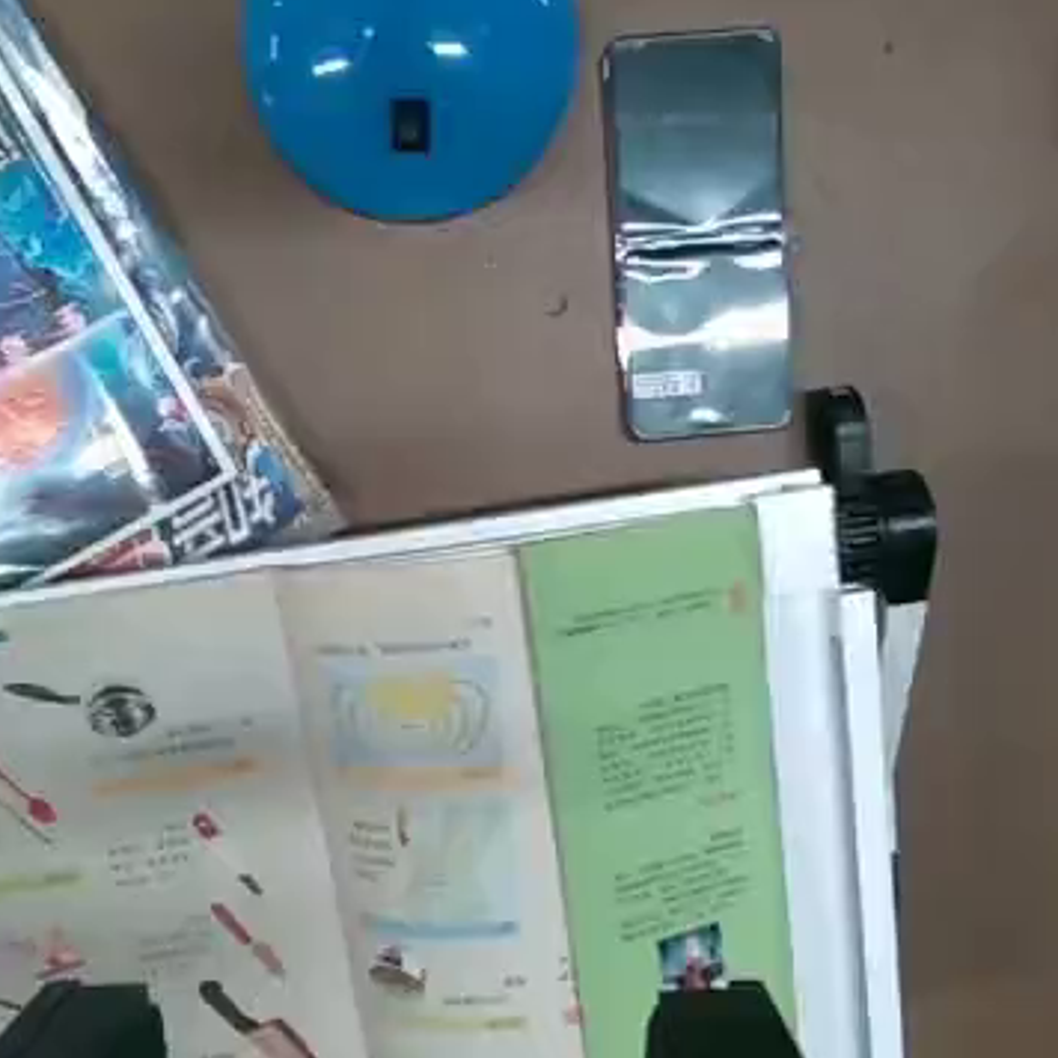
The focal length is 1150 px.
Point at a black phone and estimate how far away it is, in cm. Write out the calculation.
Position in the image: (693, 99)
Edges: (689, 35), (712, 432)
Size in the image = √((712 − 689)² + (432 − 35)²) = 398 px
Physical size ≈ 16.6 cm
Distance from the camera = focal length × physical size / size in the image = 1150 × 16.6 / 398 = 48.0 cm
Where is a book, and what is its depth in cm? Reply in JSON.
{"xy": [402, 812], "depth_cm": 39.8}
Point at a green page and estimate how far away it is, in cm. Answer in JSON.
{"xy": [646, 613], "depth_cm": 38.9}
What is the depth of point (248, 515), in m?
0.519
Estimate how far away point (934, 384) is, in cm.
52.0
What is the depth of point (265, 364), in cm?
51.2
